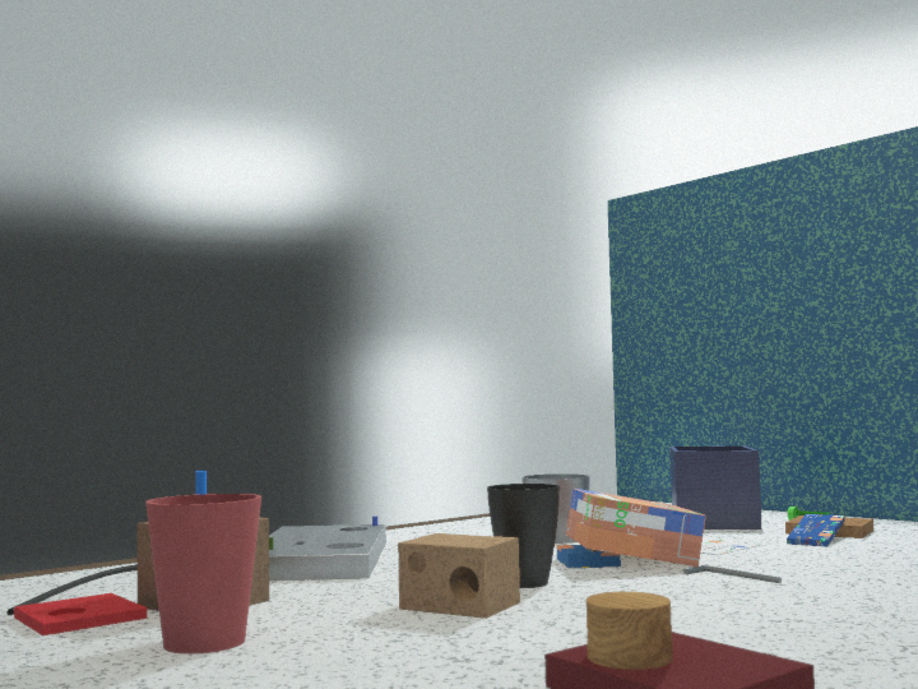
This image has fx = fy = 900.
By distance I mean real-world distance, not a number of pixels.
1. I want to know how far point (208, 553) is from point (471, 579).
approximately 20.7 centimeters
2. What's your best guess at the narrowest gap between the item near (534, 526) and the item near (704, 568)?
approximately 12.2 centimeters
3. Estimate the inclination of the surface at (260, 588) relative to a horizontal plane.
approximately 90°
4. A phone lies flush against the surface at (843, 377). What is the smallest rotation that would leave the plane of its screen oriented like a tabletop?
approximately 90°
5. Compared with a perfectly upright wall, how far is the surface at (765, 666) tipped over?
approximately 90°
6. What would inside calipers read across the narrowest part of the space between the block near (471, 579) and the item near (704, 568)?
approximately 18.2 centimeters
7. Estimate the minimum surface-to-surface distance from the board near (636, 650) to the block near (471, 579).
approximately 14.3 centimeters
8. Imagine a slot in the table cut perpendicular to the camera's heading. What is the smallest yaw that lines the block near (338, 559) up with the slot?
approximately 90°
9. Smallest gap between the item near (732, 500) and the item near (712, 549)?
approximately 8.6 centimeters
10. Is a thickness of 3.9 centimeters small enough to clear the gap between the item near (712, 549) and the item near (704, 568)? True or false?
true
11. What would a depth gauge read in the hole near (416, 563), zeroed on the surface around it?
approximately 0.4 centimeters
